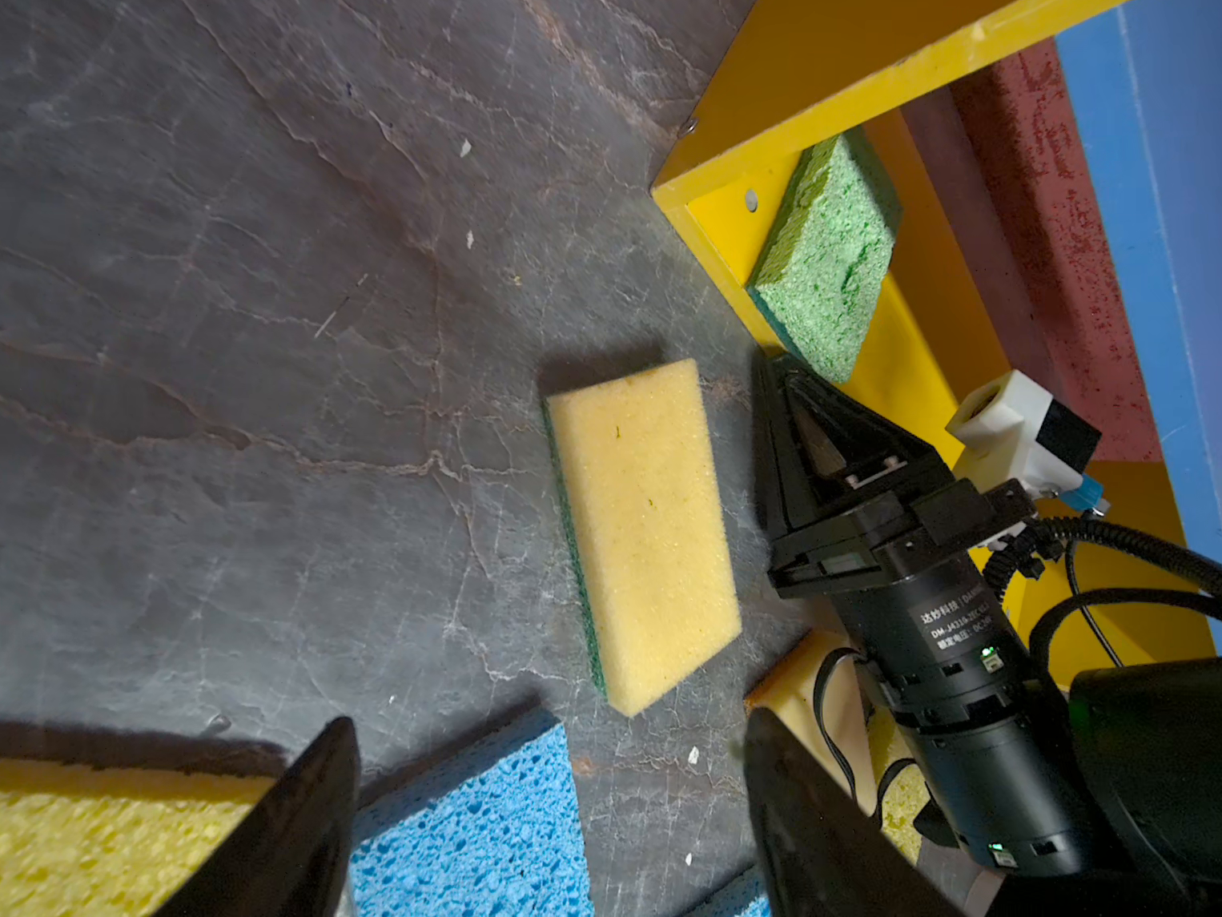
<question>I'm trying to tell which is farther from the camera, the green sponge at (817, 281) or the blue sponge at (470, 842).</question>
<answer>green sponge</answer>
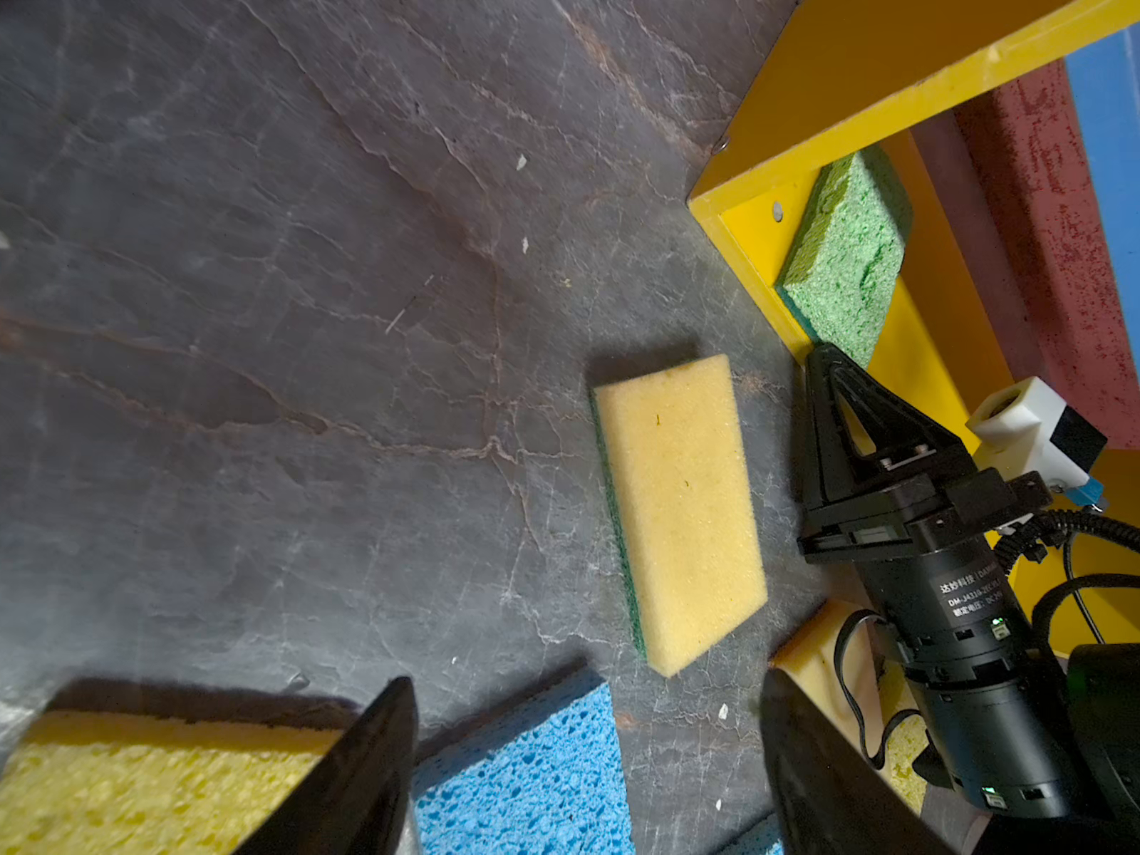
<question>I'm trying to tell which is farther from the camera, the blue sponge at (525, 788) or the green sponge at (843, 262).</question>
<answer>green sponge</answer>
